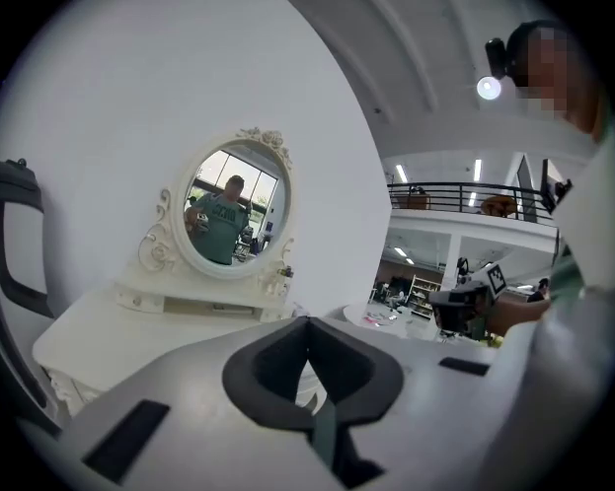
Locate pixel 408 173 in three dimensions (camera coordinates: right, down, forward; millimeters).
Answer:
(3608, -2593, 4433)

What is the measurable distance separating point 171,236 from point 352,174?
1217 mm

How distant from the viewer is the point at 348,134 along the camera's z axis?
1.01m

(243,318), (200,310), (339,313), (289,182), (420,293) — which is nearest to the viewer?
(200,310)

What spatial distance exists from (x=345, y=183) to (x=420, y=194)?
3.66 metres

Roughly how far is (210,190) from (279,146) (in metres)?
0.38

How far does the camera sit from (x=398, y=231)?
3.81 metres

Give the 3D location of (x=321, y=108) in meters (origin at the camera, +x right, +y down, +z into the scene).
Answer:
(0.095, -0.914, 0.782)

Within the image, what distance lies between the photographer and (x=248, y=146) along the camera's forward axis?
577 millimetres

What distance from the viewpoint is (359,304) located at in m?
1.58

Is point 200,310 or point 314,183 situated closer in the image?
point 200,310

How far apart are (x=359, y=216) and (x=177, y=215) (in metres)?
1.25

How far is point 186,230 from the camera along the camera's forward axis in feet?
1.57

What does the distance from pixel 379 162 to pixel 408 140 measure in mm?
4018

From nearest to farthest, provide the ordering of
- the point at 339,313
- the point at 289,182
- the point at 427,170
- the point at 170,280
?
1. the point at 170,280
2. the point at 289,182
3. the point at 339,313
4. the point at 427,170

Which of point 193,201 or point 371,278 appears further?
point 371,278

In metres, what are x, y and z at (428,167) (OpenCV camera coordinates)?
(4.111, -2.647, 3.870)

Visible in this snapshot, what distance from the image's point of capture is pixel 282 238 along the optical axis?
0.75 metres

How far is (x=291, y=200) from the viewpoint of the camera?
741 mm

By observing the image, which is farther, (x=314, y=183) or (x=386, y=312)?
(x=386, y=312)

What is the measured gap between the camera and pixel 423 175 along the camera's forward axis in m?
4.20

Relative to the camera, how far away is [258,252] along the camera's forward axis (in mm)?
713

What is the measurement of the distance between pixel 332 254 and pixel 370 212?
2.251 feet
